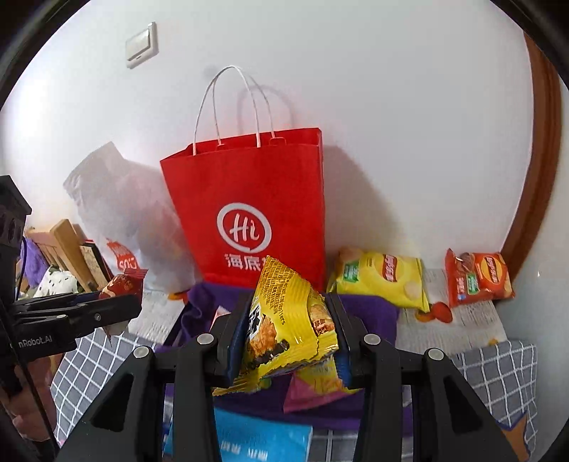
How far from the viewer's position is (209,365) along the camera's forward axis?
0.226 ft

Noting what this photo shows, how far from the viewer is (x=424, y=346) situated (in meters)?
0.272

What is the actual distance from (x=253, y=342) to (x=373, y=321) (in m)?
0.273

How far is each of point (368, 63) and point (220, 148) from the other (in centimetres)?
27.5

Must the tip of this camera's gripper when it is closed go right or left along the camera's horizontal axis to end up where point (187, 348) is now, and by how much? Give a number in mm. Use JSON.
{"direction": "left", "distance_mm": 40}

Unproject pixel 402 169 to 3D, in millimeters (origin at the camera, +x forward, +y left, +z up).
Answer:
(322, -191, 122)

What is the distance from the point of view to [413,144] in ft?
0.956

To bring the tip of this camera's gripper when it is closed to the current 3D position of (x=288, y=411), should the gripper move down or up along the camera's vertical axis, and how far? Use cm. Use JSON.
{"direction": "down", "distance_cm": 17.9}

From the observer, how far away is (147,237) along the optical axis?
32.6cm

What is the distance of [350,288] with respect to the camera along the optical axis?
35.0 cm

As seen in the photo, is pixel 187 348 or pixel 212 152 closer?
pixel 187 348

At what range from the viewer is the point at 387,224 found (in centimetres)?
38.6

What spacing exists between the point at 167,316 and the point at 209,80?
0.439 m

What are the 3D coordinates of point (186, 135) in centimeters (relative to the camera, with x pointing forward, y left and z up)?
(34.0, 19.1, 19.8)

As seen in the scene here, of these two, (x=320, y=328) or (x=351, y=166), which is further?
(x=351, y=166)

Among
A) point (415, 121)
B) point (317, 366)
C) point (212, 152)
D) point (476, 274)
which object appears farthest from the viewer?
point (476, 274)

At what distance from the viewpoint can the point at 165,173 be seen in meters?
0.272

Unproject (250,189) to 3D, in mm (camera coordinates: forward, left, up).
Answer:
(267, 49, 65)

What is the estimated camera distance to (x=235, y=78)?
0.889 ft

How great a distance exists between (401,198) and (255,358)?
367 mm

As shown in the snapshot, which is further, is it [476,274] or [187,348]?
[476,274]

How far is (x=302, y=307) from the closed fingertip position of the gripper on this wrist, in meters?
0.041

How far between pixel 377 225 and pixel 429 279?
17.3cm

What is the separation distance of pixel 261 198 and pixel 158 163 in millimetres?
287

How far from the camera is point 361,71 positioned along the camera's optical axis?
0.240 meters

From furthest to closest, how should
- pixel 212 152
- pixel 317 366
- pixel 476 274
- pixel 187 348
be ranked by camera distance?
pixel 476 274
pixel 212 152
pixel 317 366
pixel 187 348

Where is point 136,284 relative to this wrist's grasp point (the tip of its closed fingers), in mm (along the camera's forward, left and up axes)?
(6, 118, 3)
